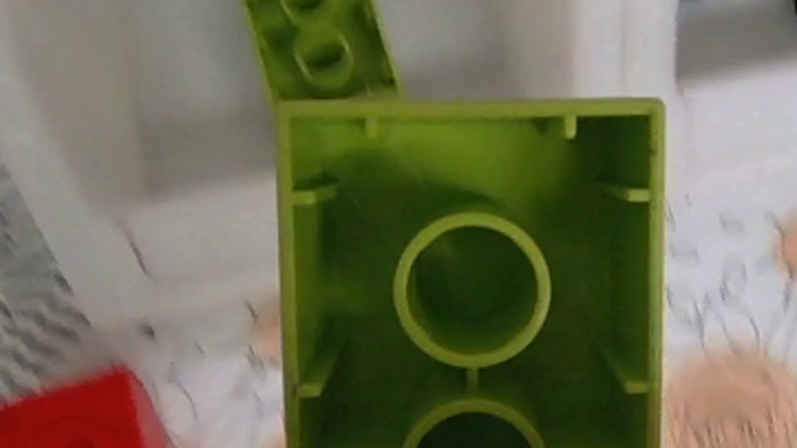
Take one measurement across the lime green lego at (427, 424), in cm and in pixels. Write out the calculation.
Physical size ~ 3.2 cm
Endpoints: (288, 424), (656, 424)
Size in pixels = 656 - 288 = 368 px
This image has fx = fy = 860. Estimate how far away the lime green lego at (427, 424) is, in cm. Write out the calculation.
Distance = focal length * physical size / size in pixels = 860 * 3.2 / 368 = 7.5 cm
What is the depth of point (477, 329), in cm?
8.2
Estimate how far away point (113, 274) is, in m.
0.179
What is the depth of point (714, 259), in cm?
22.9
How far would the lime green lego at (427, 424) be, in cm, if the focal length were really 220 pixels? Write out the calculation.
Distance = focal length * physical size / size in pixels = 220 * 3.2 / 368 = 1.9 cm
